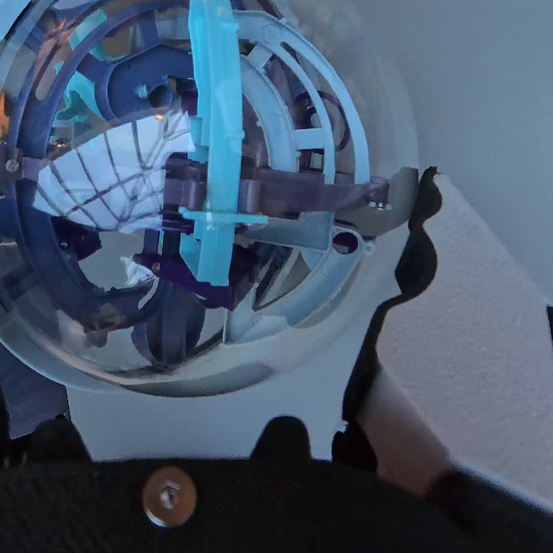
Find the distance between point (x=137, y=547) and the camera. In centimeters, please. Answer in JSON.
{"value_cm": 5.1}
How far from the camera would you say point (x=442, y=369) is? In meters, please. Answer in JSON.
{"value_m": 0.080}
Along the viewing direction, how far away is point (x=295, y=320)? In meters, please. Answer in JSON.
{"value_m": 0.131}
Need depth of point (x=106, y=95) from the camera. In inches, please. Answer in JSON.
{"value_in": 4.0}
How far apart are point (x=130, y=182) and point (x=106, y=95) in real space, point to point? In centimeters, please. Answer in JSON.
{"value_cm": 2.5}
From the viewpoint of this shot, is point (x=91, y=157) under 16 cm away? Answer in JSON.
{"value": true}
